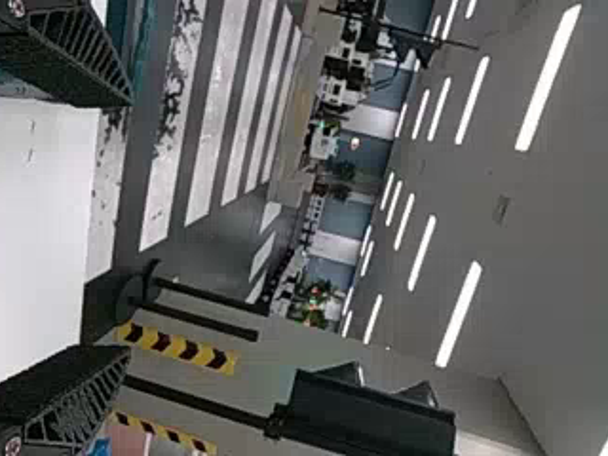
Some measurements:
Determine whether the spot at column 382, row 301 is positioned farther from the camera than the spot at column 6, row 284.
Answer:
yes
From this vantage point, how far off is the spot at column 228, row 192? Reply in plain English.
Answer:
439cm from the camera.
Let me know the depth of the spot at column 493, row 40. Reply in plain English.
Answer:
Roughly 584cm from the viewpoint.
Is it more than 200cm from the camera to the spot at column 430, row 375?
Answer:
yes
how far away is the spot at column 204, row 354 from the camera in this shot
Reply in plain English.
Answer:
Around 258cm.
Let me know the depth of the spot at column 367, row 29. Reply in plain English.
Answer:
It's about 923cm away.
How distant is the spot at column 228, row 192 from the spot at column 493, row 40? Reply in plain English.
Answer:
437cm
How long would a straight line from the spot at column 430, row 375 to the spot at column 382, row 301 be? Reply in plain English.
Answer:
approx 550cm
